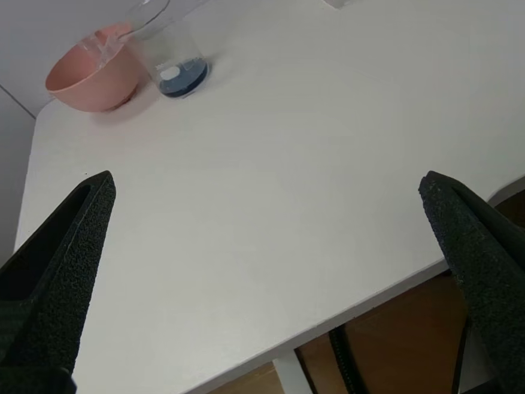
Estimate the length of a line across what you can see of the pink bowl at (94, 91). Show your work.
Physical size: about 13.5 cm
Edges: (47, 77), (138, 79)
Size in the image = sqrt((138 - 47)^2 + (79 - 77)^2) = 91 px
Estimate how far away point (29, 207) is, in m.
0.528
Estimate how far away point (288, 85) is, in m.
0.435
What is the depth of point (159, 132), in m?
0.494
